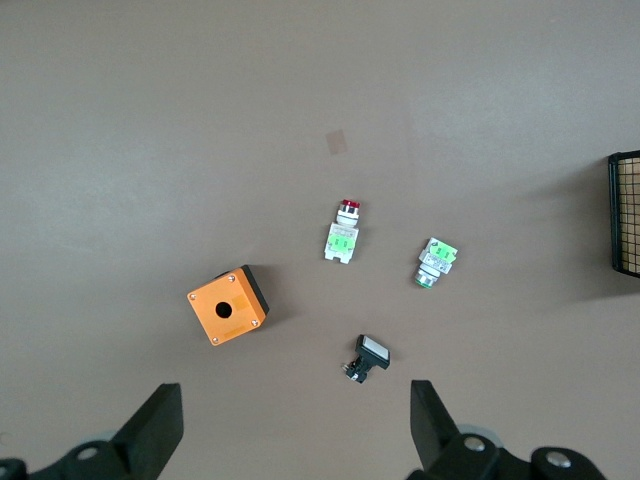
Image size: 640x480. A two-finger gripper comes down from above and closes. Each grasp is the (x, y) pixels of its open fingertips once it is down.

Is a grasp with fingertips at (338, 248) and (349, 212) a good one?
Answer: No

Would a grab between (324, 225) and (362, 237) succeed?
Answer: Yes

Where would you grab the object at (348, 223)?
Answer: [[323, 225], [364, 235]]

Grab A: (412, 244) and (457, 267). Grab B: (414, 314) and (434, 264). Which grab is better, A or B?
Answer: A

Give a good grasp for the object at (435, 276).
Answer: [[412, 253], [450, 272]]

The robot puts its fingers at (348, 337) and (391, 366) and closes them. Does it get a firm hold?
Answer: Yes

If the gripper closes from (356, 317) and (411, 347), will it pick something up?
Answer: No

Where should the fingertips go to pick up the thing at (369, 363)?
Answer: [[341, 341], [395, 369]]

